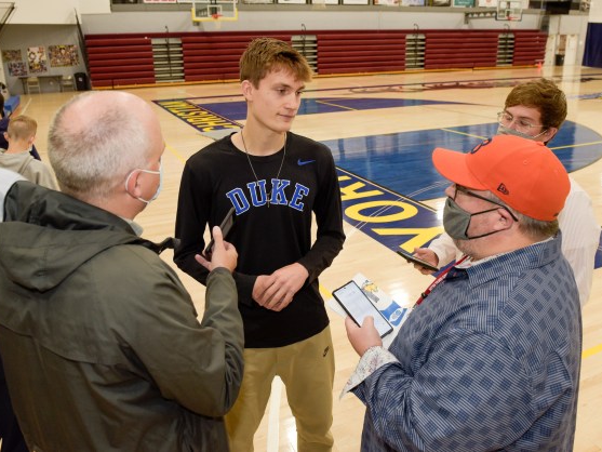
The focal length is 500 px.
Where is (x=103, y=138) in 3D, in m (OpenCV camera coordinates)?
(-0.55, -0.24, 1.39)

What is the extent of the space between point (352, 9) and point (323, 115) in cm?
1221

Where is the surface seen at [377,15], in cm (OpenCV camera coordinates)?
(372, -1019, 2421)

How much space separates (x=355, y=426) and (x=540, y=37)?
29848 millimetres

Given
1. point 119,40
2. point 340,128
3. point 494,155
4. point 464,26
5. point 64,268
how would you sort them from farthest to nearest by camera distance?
point 464,26 → point 119,40 → point 340,128 → point 494,155 → point 64,268

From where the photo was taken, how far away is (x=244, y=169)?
7.89 feet

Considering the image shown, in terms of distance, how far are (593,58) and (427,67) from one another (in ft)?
34.7

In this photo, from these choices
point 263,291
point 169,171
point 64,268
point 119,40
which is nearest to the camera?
point 64,268

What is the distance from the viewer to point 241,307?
2.43m

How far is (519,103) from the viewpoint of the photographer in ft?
9.23

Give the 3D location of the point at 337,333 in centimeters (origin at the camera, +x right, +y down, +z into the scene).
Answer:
(31, 90, 419)

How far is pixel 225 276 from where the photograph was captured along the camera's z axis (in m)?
1.75

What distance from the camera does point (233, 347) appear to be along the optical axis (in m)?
1.52

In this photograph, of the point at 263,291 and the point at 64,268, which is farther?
the point at 263,291

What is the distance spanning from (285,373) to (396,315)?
0.71m

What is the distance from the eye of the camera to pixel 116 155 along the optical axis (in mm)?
1407

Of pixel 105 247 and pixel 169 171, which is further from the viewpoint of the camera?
pixel 169 171

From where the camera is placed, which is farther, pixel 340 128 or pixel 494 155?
pixel 340 128

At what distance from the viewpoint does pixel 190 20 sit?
21.3 metres

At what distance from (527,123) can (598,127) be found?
11137 mm

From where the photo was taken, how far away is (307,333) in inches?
99.6

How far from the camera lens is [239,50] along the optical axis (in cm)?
2147

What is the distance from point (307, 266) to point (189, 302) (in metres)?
1.04
